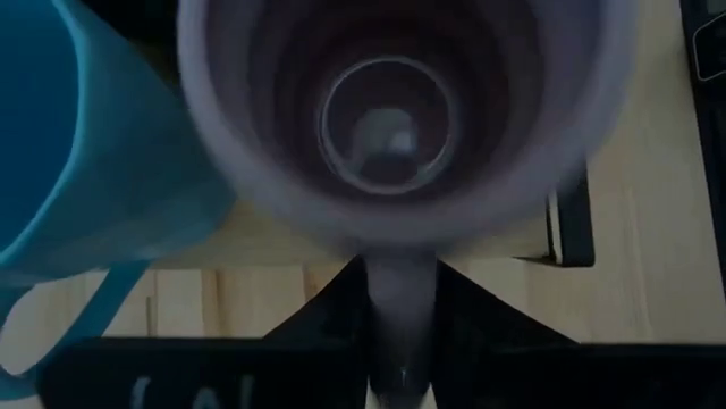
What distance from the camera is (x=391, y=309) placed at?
7.6 cm

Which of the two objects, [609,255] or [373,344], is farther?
[609,255]

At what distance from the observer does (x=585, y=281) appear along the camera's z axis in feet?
0.97

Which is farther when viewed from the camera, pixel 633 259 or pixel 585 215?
pixel 633 259

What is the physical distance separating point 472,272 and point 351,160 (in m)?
0.20

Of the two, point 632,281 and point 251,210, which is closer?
point 251,210

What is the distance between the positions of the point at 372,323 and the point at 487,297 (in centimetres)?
2.4

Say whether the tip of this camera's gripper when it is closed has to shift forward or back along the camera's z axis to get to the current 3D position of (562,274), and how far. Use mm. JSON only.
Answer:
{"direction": "forward", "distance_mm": 187}

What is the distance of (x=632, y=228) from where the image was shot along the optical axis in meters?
0.29

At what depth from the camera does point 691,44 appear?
30.0cm

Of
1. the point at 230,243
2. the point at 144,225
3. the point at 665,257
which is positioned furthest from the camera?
the point at 665,257

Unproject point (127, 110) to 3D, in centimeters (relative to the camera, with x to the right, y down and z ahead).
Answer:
(-5.9, -2.4, 8.9)

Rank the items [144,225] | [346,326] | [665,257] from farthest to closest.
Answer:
[665,257] > [144,225] > [346,326]

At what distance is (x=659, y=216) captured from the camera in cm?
29.5

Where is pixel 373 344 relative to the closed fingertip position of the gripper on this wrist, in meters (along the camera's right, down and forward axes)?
(-0.008, 0.010, -0.032)

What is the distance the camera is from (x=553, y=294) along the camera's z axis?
0.29 metres

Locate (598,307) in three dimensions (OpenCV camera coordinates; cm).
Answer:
(18.6, 7.9, 29.2)

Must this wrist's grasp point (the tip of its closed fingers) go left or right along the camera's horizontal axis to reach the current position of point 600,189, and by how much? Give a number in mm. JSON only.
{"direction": "right", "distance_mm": 183}

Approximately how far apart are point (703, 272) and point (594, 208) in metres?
0.10

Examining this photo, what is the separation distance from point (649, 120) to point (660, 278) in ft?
0.43

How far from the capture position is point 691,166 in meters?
0.30

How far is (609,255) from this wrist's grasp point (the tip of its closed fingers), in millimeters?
264

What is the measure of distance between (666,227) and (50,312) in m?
0.53

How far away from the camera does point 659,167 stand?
299mm

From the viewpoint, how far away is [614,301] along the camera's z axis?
29.1 centimetres

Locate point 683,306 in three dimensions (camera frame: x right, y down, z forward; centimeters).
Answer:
(25.1, 7.7, 28.7)

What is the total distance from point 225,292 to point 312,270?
7.9cm
